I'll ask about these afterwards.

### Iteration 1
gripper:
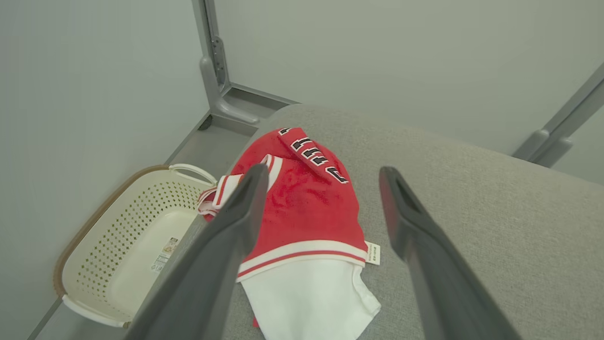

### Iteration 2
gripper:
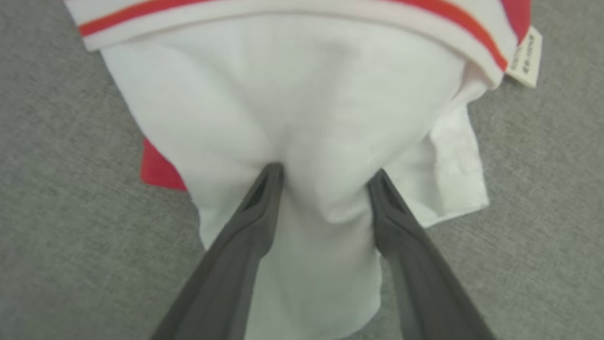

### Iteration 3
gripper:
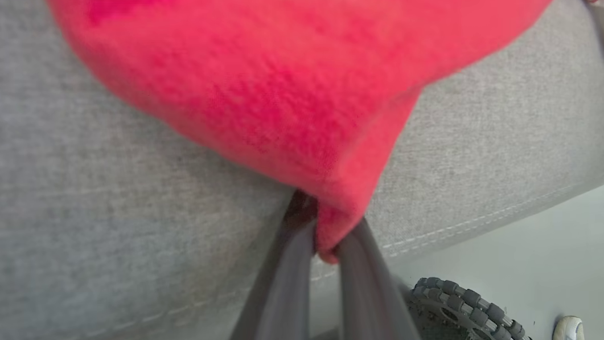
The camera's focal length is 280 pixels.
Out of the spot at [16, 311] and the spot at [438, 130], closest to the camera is the spot at [16, 311].
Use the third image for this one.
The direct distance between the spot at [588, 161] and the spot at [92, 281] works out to 295 mm.
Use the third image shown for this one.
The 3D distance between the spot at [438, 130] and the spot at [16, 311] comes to 141 mm.
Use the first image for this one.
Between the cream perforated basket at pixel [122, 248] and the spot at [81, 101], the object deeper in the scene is the cream perforated basket at pixel [122, 248].
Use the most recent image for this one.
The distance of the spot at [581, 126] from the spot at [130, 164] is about 255 mm.
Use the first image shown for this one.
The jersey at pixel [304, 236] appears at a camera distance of 284 mm.
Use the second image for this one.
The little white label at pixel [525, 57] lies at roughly 98 mm from the camera.
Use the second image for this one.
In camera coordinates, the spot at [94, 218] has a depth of 89 mm.
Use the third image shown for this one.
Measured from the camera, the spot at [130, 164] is 69 mm away.
